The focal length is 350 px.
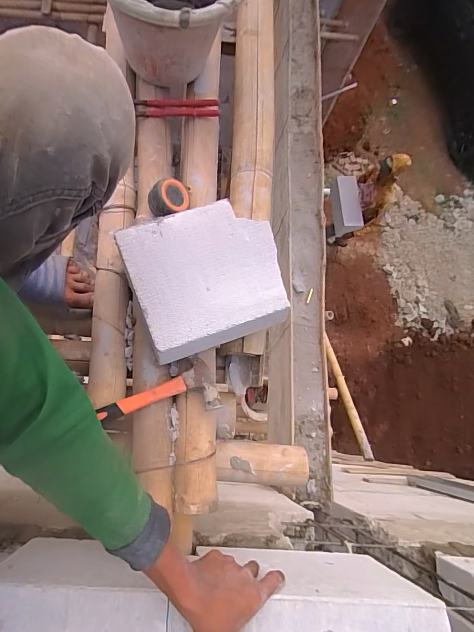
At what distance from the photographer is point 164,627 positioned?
1.300 ft

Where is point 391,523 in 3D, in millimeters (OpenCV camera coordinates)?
(357, 505, 877)

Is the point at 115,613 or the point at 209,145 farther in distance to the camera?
the point at 209,145

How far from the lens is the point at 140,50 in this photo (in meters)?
0.59

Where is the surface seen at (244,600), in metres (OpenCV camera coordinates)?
(0.004, 0.325, 0.382)

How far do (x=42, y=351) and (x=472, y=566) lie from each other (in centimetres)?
76.5

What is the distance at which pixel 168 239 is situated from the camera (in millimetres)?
511

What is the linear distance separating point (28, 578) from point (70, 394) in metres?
0.31

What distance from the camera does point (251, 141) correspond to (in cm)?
66.6

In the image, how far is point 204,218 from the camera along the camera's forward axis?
1.744 feet

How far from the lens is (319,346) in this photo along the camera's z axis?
1254 millimetres

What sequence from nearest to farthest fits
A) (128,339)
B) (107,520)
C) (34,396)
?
(34,396)
(107,520)
(128,339)

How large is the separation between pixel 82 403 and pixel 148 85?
0.64 m

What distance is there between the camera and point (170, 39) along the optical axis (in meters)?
0.55

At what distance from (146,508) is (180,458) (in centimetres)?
16.9

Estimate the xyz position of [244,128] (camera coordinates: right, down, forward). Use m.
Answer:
(0.003, -0.344, 0.672)

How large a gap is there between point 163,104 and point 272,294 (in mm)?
431

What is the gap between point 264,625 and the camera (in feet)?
1.39

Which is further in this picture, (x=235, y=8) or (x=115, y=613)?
(x=235, y=8)

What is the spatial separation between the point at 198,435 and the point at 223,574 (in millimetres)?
176

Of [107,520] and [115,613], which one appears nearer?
[107,520]

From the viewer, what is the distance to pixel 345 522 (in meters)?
0.90

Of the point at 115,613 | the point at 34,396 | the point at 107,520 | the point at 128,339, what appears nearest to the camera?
the point at 34,396
